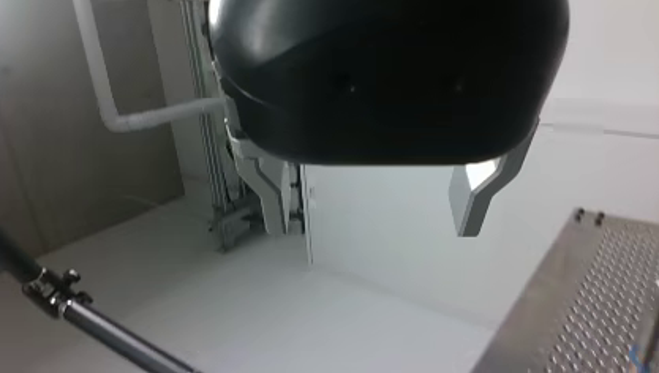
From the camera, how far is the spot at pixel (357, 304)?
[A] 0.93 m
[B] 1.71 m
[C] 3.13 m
B
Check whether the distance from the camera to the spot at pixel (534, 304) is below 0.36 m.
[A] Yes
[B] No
B
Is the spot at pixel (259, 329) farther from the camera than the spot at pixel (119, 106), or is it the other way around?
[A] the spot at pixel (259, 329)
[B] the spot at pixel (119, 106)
B
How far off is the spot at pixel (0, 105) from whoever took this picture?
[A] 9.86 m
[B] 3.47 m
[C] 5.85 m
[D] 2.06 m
D
